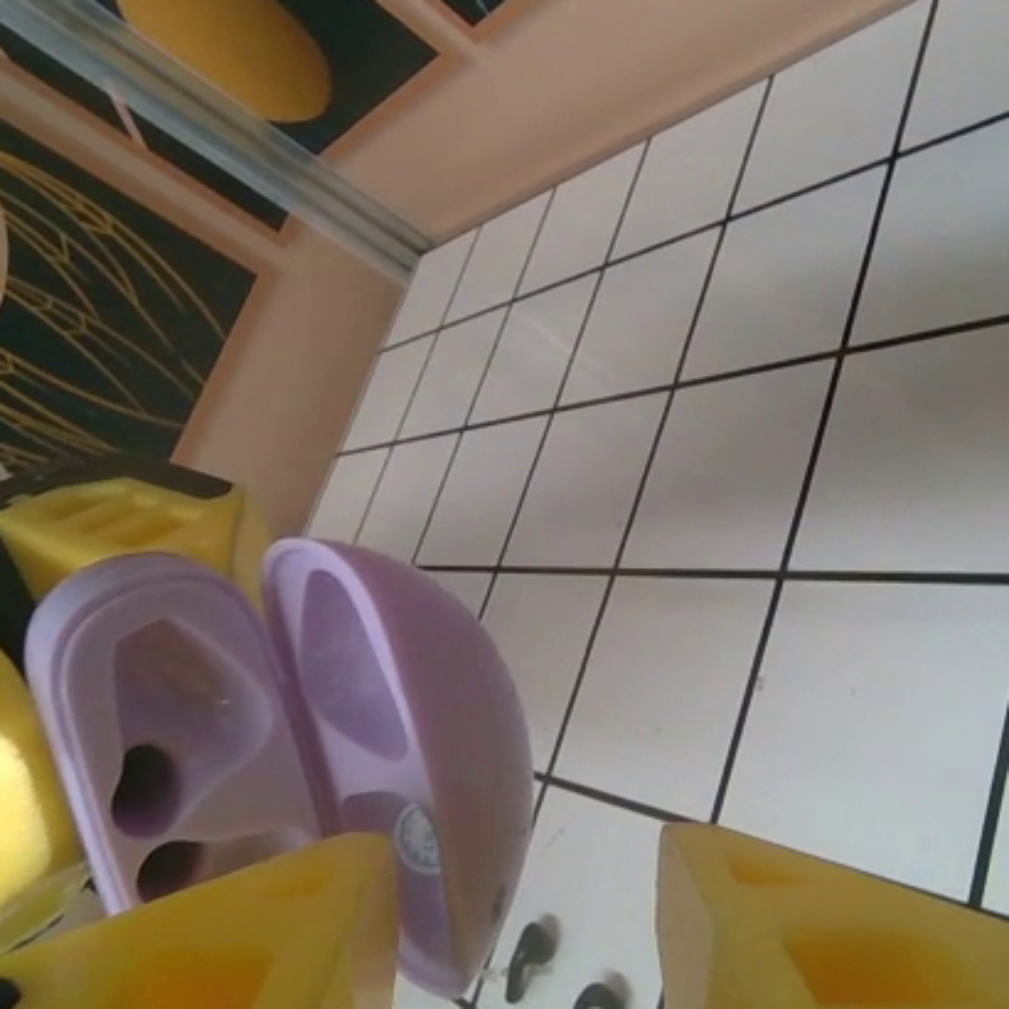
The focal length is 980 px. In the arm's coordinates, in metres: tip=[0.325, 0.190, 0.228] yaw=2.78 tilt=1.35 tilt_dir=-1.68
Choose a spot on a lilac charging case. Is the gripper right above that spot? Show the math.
Lilac charging case: at (225, 737)
Going straight down, the gripper lands at: (527, 878)
Gap right in the picture: about -0.014 m
Gap up in the picture: about 0.011 m
Picture right, in the arm's axes = (cos(yaw), sin(yaw)) = (cos(2.78), sin(2.78)) = (-0.935, 0.354)
Picture up, in the arm's axes = (-sin(yaw), cos(yaw)) = (-0.354, -0.935)
Move = gap right * picture right + gap up * picture up = -0.014 * (-0.935, 0.354) + 0.011 * (-0.354, -0.935) = (0.009, -0.015) m
New position = tip + move = (0.325, 0.190) + (0.009, -0.015) = (0.334, 0.175) m
Distance to move = sqrt(0.009^2 + (-0.015)^2) = 0.017 m
Lined up (within 0.02 m)? 0.017 < 0.02, so yes
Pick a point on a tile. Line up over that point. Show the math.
Tile: at (941, 441)
Going straight down, the gripper lands at: (527, 878)
Gap right in the picture: about -0.003 m
Gap up in the picture: about 0.221 m
Picture right, in the arm's axes = (cos(yaw), sin(yaw)) = (cos(2.78), sin(2.78)) = (-0.935, 0.354)
Picture up, in the arm's axes = (-sin(yaw), cos(yaw)) = (-0.354, -0.935)
Move = gap right * picture right + gap up * picture up = -0.003 * (-0.935, 0.354) + 0.221 * (-0.354, -0.935) = (-0.075, -0.208) m
New position = tip + move = (0.325, 0.190) + (-0.075, -0.208) = (0.250, -0.018) m
Distance to move = sqrt((-0.075)^2 + (-0.208)^2) = 0.221 m
Already lined up (within 0.02 m)? 0.221 >= 0.02, so no
